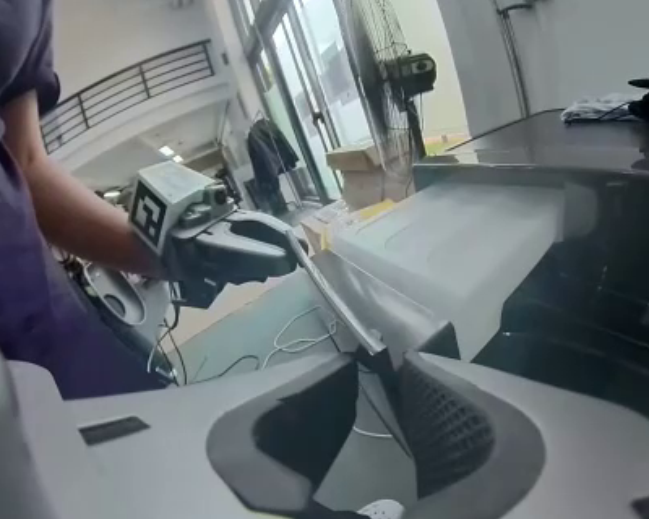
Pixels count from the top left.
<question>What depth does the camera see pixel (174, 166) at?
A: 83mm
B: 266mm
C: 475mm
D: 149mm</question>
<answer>B: 266mm</answer>
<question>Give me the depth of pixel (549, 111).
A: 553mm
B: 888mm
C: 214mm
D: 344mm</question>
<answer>D: 344mm</answer>
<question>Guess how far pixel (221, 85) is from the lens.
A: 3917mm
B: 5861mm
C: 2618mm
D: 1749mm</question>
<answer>A: 3917mm</answer>
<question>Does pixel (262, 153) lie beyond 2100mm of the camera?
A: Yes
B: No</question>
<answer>A: Yes</answer>
